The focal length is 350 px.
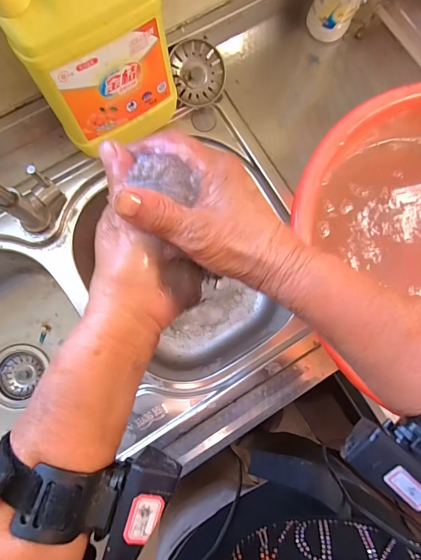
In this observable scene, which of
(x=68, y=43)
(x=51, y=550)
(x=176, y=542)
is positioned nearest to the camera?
(x=51, y=550)

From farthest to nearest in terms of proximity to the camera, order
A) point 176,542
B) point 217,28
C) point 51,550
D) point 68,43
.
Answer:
point 217,28, point 176,542, point 68,43, point 51,550

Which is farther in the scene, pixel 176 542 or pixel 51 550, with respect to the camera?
pixel 176 542

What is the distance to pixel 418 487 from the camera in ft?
0.641

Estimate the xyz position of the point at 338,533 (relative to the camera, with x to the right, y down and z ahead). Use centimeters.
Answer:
(10.5, 20.9, 29.1)

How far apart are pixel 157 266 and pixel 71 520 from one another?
146mm

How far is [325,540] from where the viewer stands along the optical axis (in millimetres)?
283

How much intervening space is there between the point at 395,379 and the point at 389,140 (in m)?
0.371

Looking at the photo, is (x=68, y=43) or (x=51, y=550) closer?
(x=51, y=550)

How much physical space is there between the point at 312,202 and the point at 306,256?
174 millimetres

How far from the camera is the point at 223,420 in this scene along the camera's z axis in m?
0.457

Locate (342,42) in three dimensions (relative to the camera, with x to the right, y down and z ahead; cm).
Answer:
(22.0, -39.7, 58.7)

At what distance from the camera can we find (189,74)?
0.487m

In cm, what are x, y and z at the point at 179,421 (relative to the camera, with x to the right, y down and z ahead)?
(-3.9, 18.1, 44.9)

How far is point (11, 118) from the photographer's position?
445mm

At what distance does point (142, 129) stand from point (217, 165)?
0.292 metres

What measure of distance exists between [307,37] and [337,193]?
0.287m

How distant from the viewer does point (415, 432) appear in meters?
0.202

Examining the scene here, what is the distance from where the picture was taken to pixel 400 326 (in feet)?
0.618

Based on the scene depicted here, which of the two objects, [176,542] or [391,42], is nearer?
[176,542]

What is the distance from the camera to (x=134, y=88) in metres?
0.403

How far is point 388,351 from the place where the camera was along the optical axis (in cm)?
19.1

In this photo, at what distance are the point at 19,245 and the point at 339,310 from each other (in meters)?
0.438
